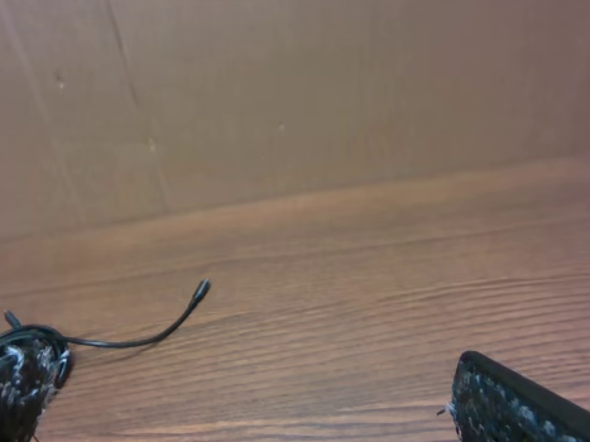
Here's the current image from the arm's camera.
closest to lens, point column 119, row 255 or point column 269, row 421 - Point column 269, row 421
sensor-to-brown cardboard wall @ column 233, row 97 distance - 564 mm
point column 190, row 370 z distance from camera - 360 mm
